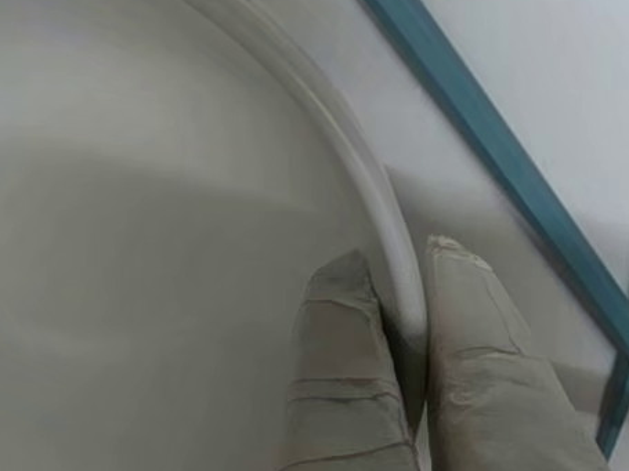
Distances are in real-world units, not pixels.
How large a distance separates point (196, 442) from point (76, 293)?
0.04 meters

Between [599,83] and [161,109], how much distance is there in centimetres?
7.7

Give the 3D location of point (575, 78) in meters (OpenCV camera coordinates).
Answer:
(0.046, -0.027, 0.158)

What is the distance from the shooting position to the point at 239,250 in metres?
0.17

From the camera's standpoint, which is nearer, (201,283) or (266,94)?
(266,94)

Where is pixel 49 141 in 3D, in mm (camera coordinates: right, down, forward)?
(-47, -16, 163)

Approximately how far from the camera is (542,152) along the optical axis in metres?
0.16

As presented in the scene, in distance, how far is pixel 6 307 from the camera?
17.5 centimetres

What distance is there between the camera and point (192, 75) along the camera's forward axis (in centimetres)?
15.6

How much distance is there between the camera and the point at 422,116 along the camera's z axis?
16.1 centimetres

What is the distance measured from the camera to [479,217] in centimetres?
17.0

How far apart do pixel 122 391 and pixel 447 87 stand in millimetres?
86

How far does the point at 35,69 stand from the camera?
15.6 cm

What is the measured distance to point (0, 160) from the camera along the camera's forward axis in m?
0.16

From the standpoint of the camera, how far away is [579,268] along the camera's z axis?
0.17 metres

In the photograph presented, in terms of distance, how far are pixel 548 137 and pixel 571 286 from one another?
0.107 feet

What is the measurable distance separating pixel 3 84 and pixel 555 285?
10.9 centimetres

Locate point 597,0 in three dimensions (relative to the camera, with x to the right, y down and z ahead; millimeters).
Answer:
(48, -39, 153)

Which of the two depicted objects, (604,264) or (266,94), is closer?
(266,94)

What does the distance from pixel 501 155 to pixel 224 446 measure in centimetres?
7.5
